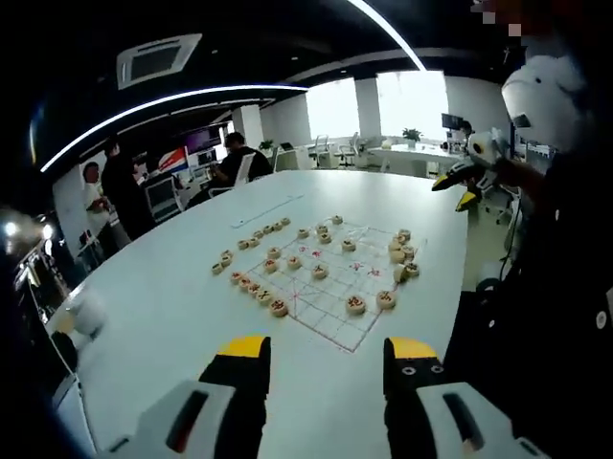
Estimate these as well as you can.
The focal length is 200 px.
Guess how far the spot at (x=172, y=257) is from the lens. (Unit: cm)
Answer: Somewhere near 46.1 centimeters.
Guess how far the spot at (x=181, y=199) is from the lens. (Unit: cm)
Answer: Somewhere near 224.2 centimeters.
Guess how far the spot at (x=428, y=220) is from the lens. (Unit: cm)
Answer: Somewhere near 45.4 centimeters.
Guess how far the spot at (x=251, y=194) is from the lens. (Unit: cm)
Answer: Somewhere near 88.0 centimeters.
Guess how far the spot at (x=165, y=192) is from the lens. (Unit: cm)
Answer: Somewhere near 191.8 centimeters.
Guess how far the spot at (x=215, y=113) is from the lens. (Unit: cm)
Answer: Somewhere near 458.0 centimeters.
